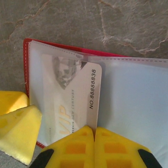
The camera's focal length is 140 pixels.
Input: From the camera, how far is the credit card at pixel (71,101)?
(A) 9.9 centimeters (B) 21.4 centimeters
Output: (A)
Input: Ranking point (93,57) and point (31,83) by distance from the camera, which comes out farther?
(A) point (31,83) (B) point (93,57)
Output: (A)
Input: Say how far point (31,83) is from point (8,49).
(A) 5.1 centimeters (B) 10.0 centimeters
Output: (A)
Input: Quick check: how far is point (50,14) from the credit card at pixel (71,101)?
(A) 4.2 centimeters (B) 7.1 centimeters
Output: (B)
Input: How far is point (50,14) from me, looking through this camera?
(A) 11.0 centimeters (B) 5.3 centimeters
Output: (A)
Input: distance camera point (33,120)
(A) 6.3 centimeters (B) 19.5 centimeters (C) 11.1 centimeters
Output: (C)
